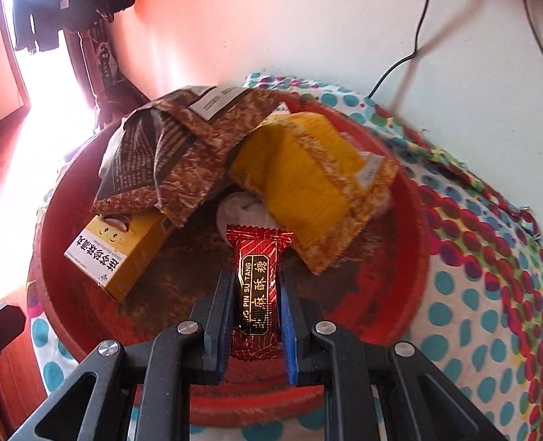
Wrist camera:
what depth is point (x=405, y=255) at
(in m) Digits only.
0.182
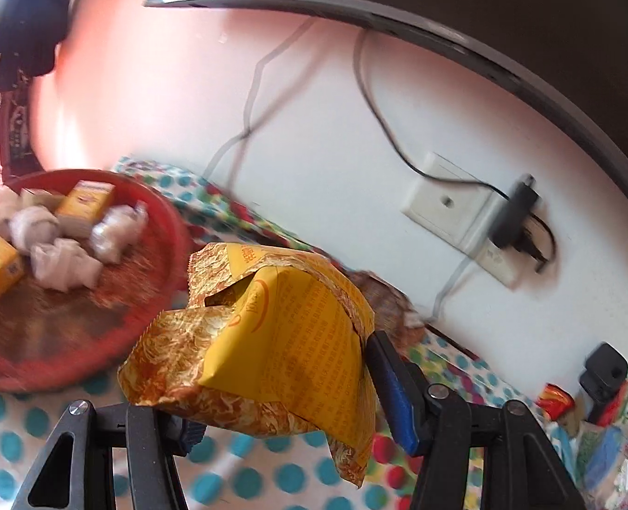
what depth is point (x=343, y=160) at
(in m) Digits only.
0.322
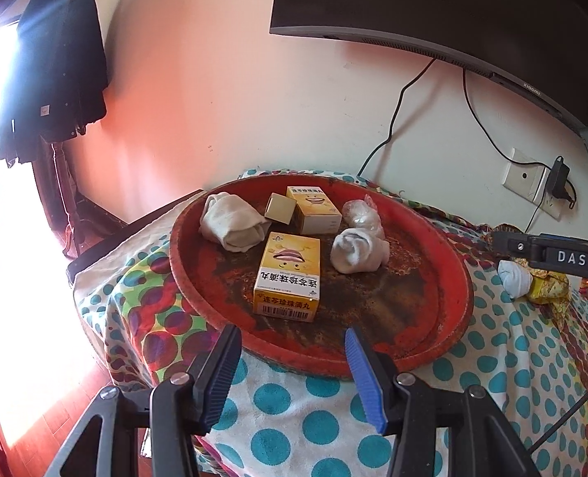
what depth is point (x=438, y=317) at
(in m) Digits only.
0.222
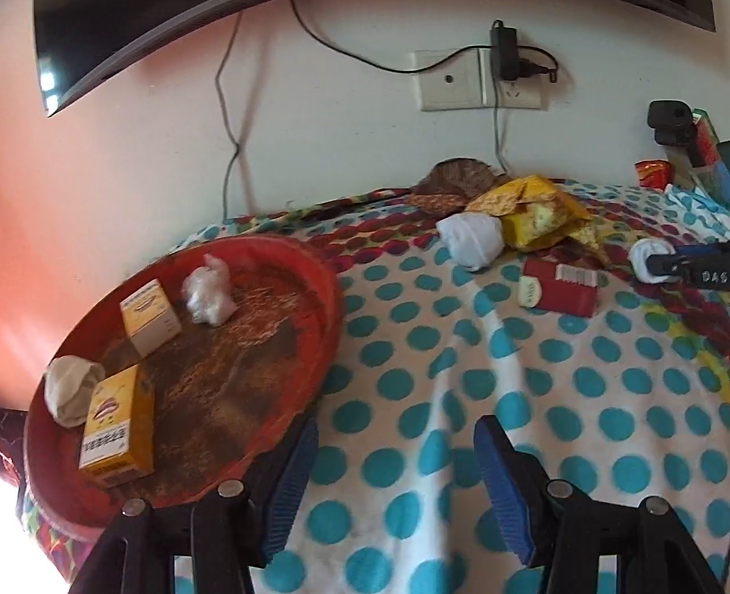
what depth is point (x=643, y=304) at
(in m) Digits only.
0.221
